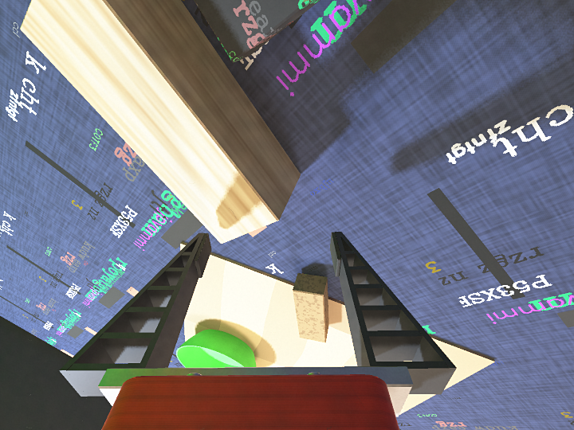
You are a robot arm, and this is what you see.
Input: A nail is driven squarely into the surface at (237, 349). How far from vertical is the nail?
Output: About 64 deg
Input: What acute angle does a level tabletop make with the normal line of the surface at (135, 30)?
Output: About 1 deg
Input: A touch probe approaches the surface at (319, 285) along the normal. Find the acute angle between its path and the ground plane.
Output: About 0 deg
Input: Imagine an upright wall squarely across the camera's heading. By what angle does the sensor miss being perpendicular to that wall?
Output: About 41 deg
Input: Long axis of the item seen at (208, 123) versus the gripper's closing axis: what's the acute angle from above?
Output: About 55 deg
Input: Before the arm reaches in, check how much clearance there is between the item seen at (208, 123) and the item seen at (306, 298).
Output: About 7.7 cm
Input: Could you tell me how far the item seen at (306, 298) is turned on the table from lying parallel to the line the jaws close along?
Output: About 84 deg
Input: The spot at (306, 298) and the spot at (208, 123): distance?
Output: About 15.5 cm
